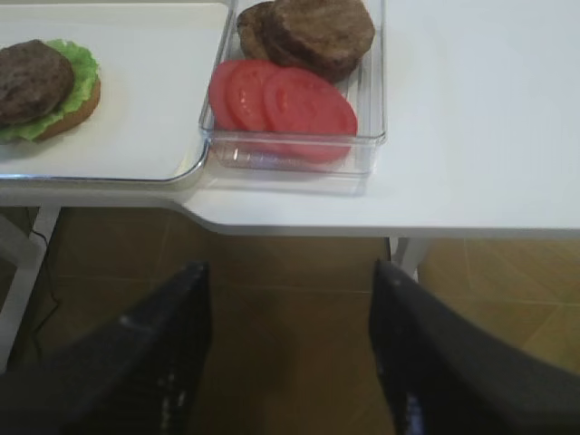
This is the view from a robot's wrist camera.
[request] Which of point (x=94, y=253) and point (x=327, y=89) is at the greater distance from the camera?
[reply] point (x=94, y=253)
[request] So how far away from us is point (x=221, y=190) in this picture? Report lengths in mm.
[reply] 343 mm
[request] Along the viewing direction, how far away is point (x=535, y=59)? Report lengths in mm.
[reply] 403 mm
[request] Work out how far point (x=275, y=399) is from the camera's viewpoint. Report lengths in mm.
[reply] 1028 mm
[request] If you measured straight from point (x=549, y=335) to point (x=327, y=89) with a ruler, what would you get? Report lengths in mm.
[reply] 1004 mm
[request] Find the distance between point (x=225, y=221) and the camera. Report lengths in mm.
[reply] 329 mm
